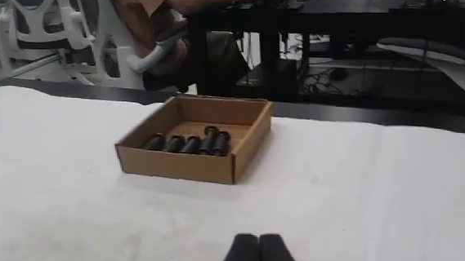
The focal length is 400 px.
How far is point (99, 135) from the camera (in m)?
0.57
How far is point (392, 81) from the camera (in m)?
2.45
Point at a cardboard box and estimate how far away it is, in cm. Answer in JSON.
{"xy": [185, 115], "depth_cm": 61.2}
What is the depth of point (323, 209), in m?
0.41
